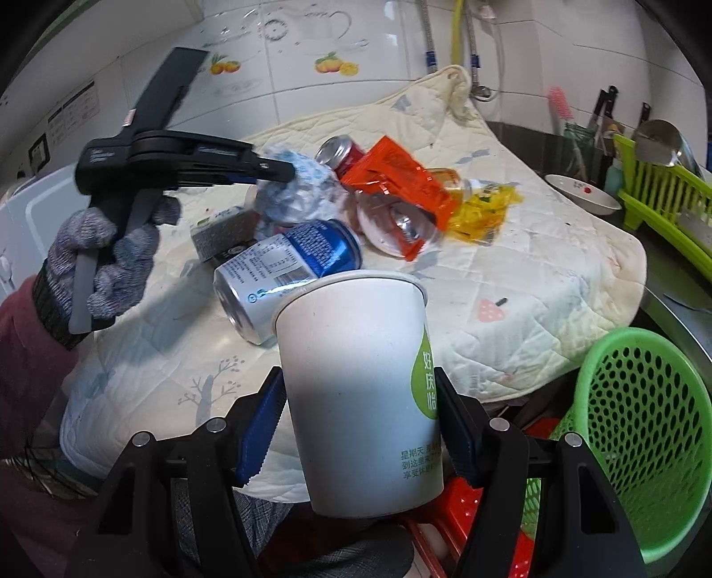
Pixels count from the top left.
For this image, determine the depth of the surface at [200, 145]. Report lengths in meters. 0.126 meters
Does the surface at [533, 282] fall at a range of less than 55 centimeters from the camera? yes
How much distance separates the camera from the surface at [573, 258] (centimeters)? 24.4 centimeters
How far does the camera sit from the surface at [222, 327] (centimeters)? 22.4 centimeters
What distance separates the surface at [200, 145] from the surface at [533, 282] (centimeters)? 29.4 centimeters
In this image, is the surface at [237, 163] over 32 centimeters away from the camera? no
